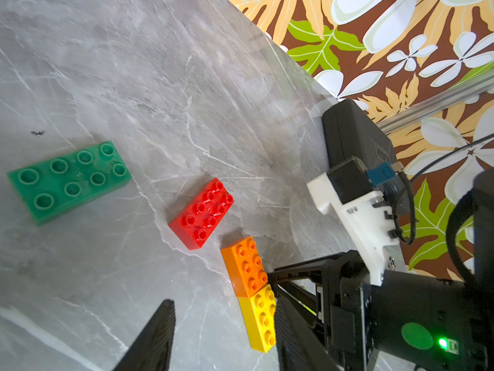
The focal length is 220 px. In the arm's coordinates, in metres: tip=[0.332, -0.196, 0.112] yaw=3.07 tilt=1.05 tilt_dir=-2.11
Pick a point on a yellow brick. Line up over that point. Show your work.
Yellow brick: at (258, 306)
Where the gripper would land: (145, 303)
Gap right in the image ≈ 0.102 m
Gap up in the image ≈ -0.005 m
Image right, in the arm's axes = (cos(yaw), sin(yaw)) = (cos(3.07), sin(3.07)) = (-0.997, 0.072)
Image up, in the arm's axes = (-sin(yaw), cos(yaw)) = (-0.072, -0.997)
Move = gap right · image right + gap up · image up = 0.102 · (-0.997, 0.072) + (-0.005) · (-0.072, -0.997) = (-0.101, 0.012) m
Target = tip + move = (0.332, -0.196) + (-0.101, 0.012) = (0.231, -0.184) m
Length of the move = √((-0.101)² + 0.012²) = 0.102 m
Lined up to begin with (within 0.02 m)? 0.102 ≥ 0.02, so no
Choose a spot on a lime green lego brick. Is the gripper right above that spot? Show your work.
Lime green lego brick: at (60, 183)
Where the gripper would land: (145, 303)
Gap right in the image ≈ -0.072 m
Gap up in the image ≈ 0.068 m
Image right, in the arm's axes = (cos(yaw), sin(yaw)) = (cos(3.07), sin(3.07)) = (-0.997, 0.072)
Image up, in the arm's axes = (-sin(yaw), cos(yaw)) = (-0.072, -0.997)
Move = gap right · image right + gap up · image up = -0.072 · (-0.997, 0.072) + 0.068 · (-0.072, -0.997) = (0.067, -0.073) m
Target = tip + move = (0.332, -0.196) + (0.067, -0.073) = (0.399, -0.269) m
Length of the move = √(0.067² + (-0.073)²) = 0.099 m
Lined up (within 0.02 m)? 0.099 ≥ 0.02, so no
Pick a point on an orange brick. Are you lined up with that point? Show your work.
Orange brick: at (241, 258)
Where the gripper would land: (145, 303)
Gap right in the image ≈ 0.084 m
Gap up in the image ≈ 0.036 m
Image right, in the arm's axes = (cos(yaw), sin(yaw)) = (cos(3.07), sin(3.07)) = (-0.997, 0.072)
Image up, in the arm's axes = (-sin(yaw), cos(yaw)) = (-0.072, -0.997)
Move = gap right · image right + gap up · image up = 0.084 · (-0.997, 0.072) + 0.036 · (-0.072, -0.997) = (-0.086, -0.030) m
Target = tip + move = (0.332, -0.196) + (-0.086, -0.030) = (0.246, -0.226) m
Length of the move = √((-0.086)² + (-0.030)²) = 0.091 m
Lined up (within 0.02 m)? 0.091 ≥ 0.02, so no
